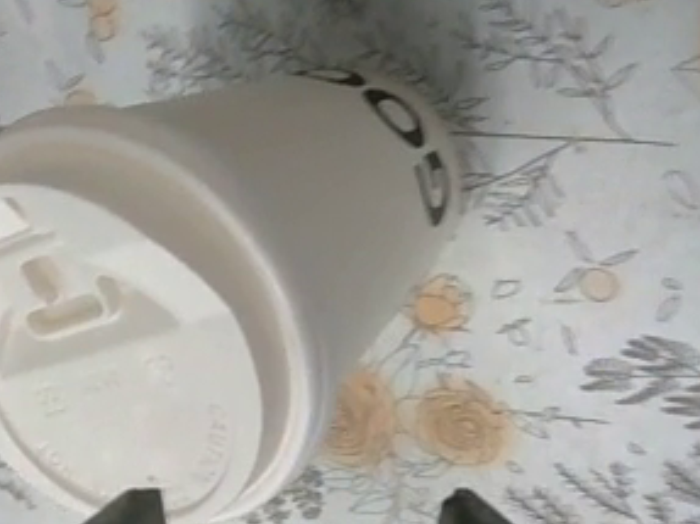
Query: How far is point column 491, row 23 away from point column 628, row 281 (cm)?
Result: 7.4
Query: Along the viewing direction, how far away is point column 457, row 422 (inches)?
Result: 12.5
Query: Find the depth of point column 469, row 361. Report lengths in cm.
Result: 30.8
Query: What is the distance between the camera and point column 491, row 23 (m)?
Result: 0.271
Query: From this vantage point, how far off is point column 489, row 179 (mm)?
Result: 286
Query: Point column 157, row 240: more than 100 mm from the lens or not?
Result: yes
